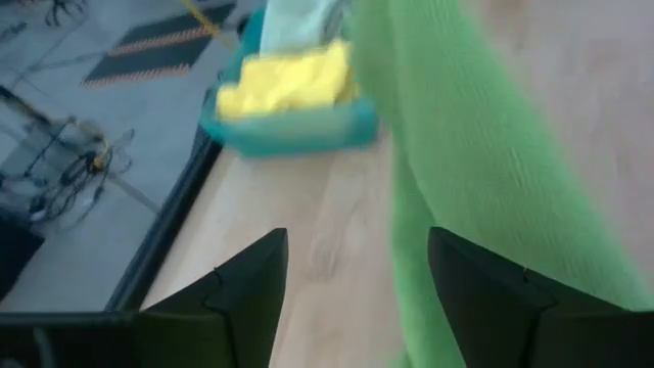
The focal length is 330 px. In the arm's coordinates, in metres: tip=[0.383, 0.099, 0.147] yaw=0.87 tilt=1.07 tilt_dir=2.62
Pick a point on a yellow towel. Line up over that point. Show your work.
Yellow towel: pixel (300, 81)
Spot straight below the gripper: (414, 350)
Gap right in the picture ≈ -0.072 m
Gap up in the picture ≈ 0.261 m
Picture right, in the arm's axes = (cos(yaw), sin(yaw)) = (cos(0.87), sin(0.87)) = (0.645, 0.764)
Picture up, in the arm's axes = (-sin(yaw), cos(yaw)) = (-0.764, 0.645)
Move = gap right * picture right + gap up * picture up = -0.072 * (0.645, 0.764) + 0.261 * (-0.764, 0.645) = (-0.246, 0.113) m
New position = tip + move = (0.383, 0.099) + (-0.246, 0.113) = (0.137, 0.212) m
Distance to move = sqrt((-0.246)^2 + 0.113^2) = 0.271 m
Lined up before the move (within 0.02 m)? 0.271 >= 0.02, so no
